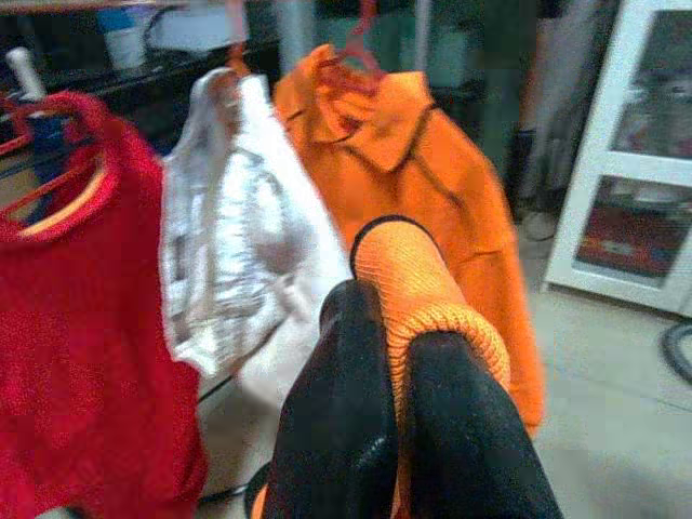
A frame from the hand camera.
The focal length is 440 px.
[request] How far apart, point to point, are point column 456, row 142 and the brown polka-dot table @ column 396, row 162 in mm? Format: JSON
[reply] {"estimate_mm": null}
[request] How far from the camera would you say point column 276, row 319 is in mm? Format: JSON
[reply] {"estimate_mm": 440}
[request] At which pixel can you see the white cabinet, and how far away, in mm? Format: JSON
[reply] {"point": [638, 161], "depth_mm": 1040}
